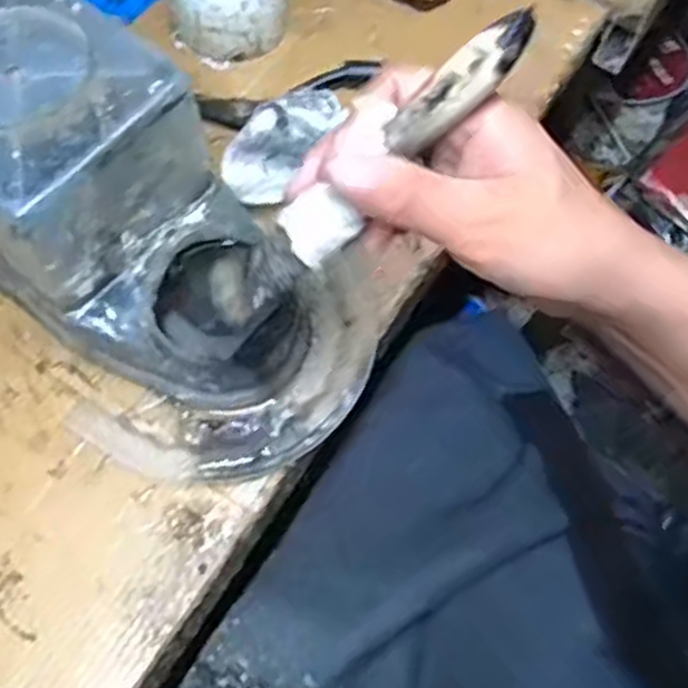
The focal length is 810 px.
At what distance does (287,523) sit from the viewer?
1.625 ft

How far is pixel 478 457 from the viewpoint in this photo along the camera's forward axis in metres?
0.522

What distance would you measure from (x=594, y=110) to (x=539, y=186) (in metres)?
0.711

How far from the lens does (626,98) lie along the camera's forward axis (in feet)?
3.013

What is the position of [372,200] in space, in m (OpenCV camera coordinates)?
(0.010, -0.049, 0.272)

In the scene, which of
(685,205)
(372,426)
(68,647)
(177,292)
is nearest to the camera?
(68,647)

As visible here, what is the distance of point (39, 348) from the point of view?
0.397 meters

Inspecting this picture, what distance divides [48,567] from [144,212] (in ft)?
0.529

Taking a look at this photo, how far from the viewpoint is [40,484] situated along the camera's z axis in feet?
1.222

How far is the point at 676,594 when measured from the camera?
1.476 feet

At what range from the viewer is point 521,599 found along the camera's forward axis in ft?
1.606

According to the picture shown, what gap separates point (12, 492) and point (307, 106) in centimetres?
22.5

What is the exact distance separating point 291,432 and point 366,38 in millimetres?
259

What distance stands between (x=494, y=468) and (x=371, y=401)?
89mm

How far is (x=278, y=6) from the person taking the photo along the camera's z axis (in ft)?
1.520

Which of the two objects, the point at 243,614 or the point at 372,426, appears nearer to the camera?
the point at 243,614

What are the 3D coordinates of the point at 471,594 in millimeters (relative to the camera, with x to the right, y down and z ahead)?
(78, 152, 502)

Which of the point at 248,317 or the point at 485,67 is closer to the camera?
the point at 485,67

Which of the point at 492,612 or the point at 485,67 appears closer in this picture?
the point at 485,67

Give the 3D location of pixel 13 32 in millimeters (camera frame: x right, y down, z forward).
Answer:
(-137, -130, 331)

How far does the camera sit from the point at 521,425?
20.82 inches

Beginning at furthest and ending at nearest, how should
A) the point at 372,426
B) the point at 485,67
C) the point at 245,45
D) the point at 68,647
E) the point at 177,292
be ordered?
the point at 372,426
the point at 245,45
the point at 177,292
the point at 68,647
the point at 485,67

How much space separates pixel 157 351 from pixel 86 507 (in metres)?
0.078
